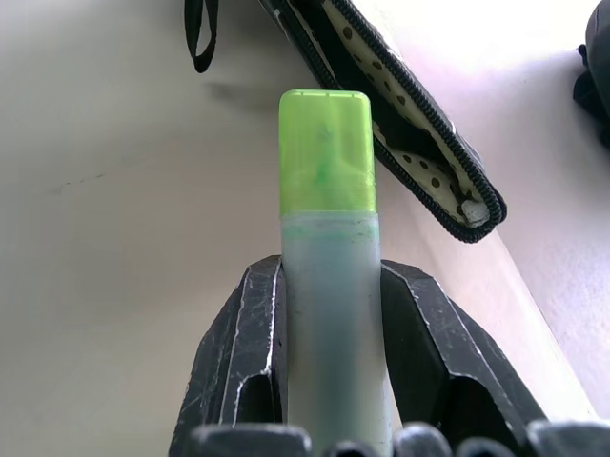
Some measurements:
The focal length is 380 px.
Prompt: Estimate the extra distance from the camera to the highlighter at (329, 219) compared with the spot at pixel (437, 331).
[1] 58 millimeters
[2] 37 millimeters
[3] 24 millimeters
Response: [3] 24 millimeters

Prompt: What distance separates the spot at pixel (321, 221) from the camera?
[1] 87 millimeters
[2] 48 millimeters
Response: [1] 87 millimeters

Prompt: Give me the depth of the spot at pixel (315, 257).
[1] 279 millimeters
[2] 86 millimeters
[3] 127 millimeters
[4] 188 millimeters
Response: [2] 86 millimeters

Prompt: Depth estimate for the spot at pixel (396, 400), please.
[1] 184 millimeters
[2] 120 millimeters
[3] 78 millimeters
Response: [3] 78 millimeters

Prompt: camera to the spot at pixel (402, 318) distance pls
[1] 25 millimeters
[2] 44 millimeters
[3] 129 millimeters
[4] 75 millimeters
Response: [4] 75 millimeters

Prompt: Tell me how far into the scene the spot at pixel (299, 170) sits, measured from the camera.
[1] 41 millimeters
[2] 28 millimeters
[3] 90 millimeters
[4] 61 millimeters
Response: [3] 90 millimeters

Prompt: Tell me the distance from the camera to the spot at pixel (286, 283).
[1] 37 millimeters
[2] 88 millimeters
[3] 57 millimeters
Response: [2] 88 millimeters

